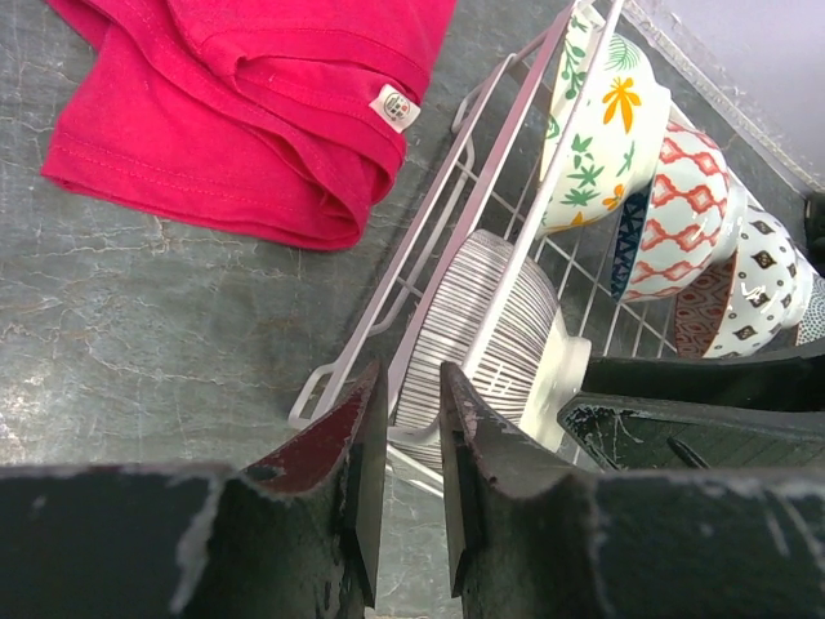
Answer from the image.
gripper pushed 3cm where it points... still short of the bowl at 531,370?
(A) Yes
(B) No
B
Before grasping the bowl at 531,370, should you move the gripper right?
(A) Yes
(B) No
A
